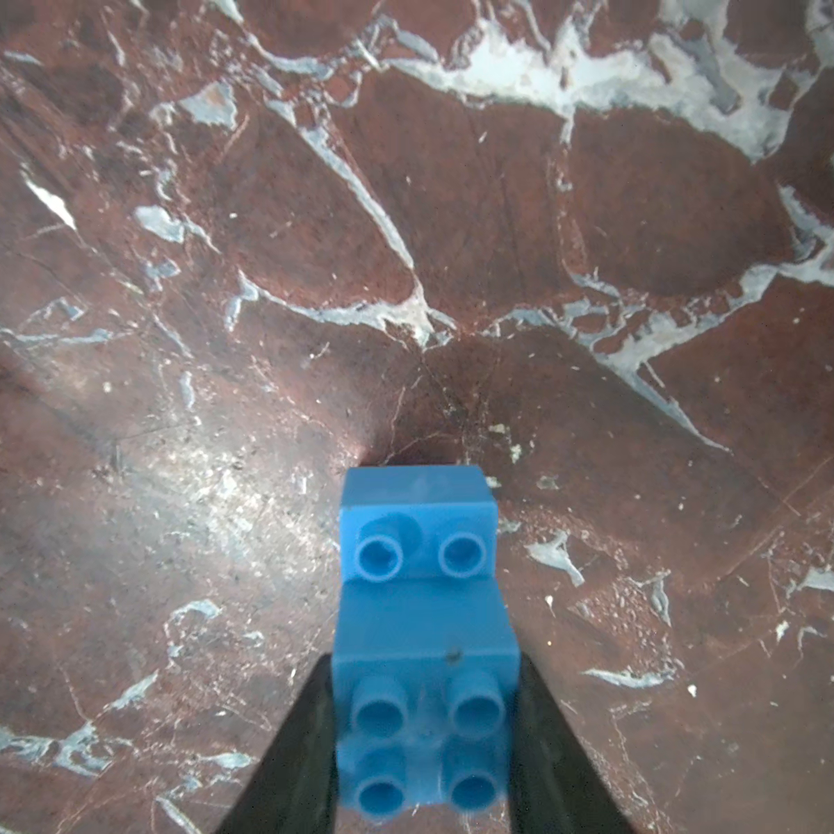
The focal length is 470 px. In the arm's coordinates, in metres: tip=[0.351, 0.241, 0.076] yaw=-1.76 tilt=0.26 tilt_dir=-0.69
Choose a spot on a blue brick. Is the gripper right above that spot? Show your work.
Blue brick: at (424, 670)
Going straight down, the gripper lands at: (423, 677)
Gap right in the picture ≈ -0.002 m
Gap up in the picture ≈ 0.014 m
Picture right, in the arm's axes = (cos(yaw), sin(yaw)) = (cos(-1.76), sin(-1.76)) = (-0.188, -0.982)
Picture up, in the arm's axes = (-sin(yaw), cos(yaw)) = (0.982, -0.188)
Move = gap right · picture right + gap up · picture up = -0.002 · (-0.188, -0.982) + 0.014 · (0.982, -0.188) = (0.014, -0.001) m
Target = tip + move = (0.351, 0.241) + (0.014, -0.001) = (0.365, 0.240) m
Length of the move = √(0.014² + (-0.001)²) = 0.014 m
Lined up (within 0.02 m)? 0.014 < 0.02, so yes
